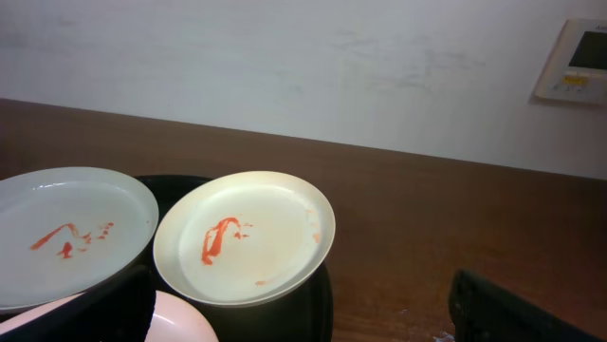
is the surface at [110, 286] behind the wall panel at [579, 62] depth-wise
no

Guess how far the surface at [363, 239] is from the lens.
Around 37.9 centimeters.

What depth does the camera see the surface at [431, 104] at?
Around 57.7 centimeters.

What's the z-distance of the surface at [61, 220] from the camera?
Approximately 32.8 centimeters.

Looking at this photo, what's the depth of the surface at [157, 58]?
Approximately 59.1 centimeters.

